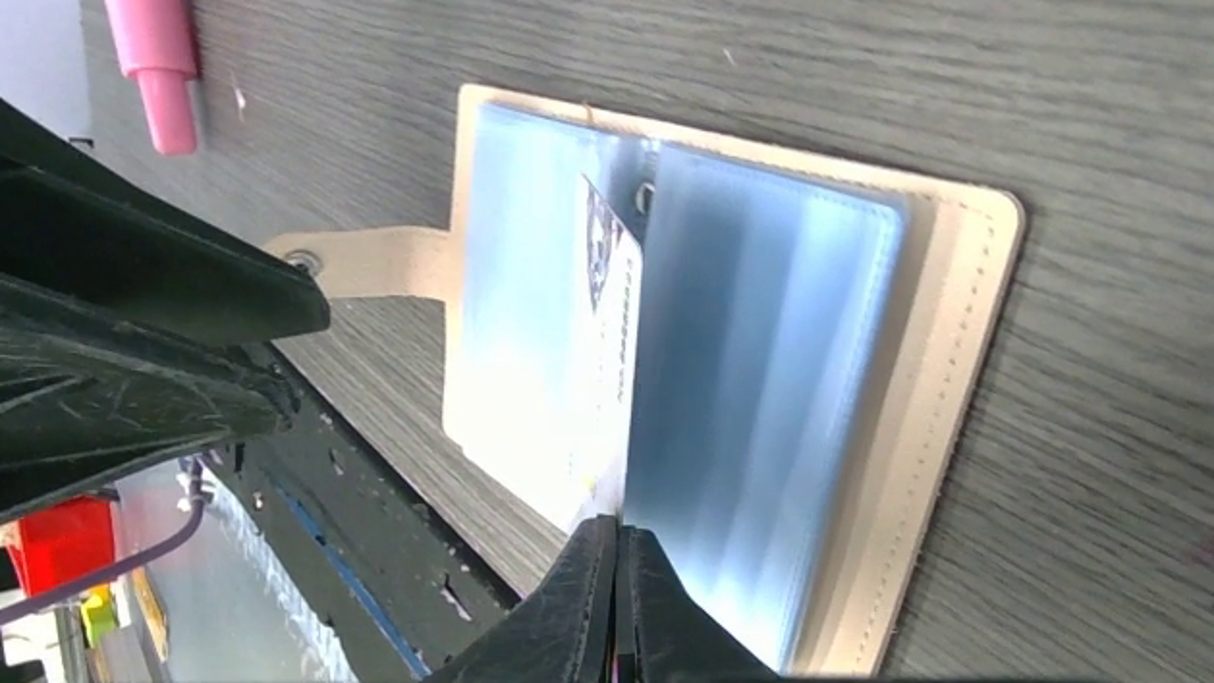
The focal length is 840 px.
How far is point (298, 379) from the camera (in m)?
0.370
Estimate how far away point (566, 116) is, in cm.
19.3
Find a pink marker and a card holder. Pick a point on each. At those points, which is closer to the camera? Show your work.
Pink marker: at (155, 54), depth ≈ 37.8 cm
Card holder: at (956, 348), depth ≈ 13.1 cm
Comparison: 13.1 < 37.8
Closer to the camera: card holder
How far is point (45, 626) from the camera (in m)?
1.241
